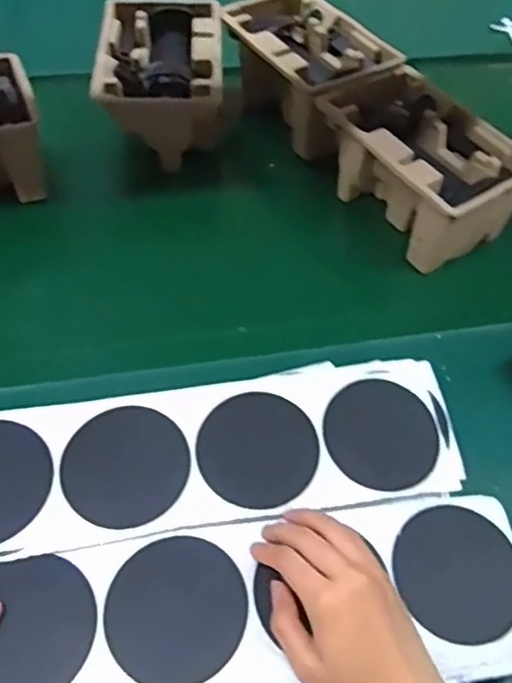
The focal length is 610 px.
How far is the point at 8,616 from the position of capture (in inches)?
16.12

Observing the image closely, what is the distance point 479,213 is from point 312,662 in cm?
45.2

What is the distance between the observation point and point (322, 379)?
1.718 ft

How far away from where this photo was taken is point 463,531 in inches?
17.79

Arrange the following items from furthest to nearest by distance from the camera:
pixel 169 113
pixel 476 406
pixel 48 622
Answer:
pixel 169 113
pixel 476 406
pixel 48 622

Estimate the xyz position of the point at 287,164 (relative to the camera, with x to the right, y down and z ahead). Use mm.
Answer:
(40, -227, 784)

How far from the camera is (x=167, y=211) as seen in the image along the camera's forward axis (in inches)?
31.75

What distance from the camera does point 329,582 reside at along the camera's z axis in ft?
1.253

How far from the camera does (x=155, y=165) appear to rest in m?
0.768

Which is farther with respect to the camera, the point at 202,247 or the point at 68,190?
the point at 202,247

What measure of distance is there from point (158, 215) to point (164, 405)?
0.385m

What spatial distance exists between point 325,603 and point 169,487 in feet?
0.470

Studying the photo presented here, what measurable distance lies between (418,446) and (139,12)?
645mm

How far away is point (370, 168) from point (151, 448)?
41.9 cm

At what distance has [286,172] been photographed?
787 mm

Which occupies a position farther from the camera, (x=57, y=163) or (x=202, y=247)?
(x=202, y=247)

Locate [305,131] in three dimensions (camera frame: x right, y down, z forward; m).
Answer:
(0.060, -0.257, 0.747)

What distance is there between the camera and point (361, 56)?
0.739 metres

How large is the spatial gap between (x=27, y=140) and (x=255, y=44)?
0.980 ft

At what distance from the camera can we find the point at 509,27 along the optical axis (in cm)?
101.8

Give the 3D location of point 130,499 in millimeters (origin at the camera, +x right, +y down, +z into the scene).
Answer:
(-91, 115, 452)

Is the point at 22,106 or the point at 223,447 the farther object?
the point at 22,106

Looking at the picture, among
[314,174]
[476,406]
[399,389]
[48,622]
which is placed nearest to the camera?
[48,622]
